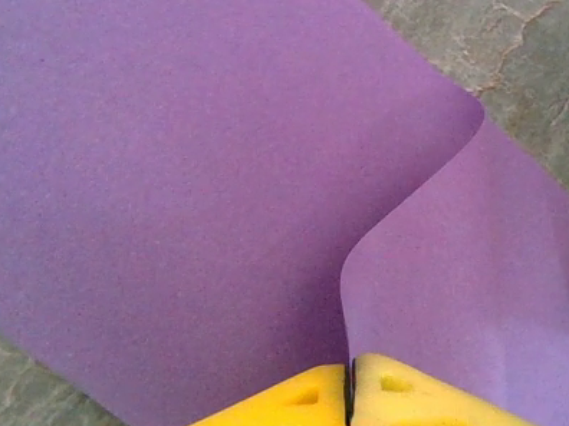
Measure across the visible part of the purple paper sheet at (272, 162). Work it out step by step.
Physical size ~ 9.4 cm
Edge pixels: (73, 380), (392, 32)
Size in pixels = sqrt((392 - 73)**2 + (380 - 32)**2) = 472 px
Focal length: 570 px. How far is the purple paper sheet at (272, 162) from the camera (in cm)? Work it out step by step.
Distance from the camera = focal length * physical size / size in pixels = 570 * 9.4 / 472 = 11.4 cm
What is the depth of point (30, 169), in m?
0.099
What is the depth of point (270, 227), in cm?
11.1
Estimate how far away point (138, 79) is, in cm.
10.7
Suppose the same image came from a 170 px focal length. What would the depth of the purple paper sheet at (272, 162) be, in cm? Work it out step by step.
Distance from the camera = focal length * physical size / size in pixels = 170 * 9.4 / 472 = 3.4 cm
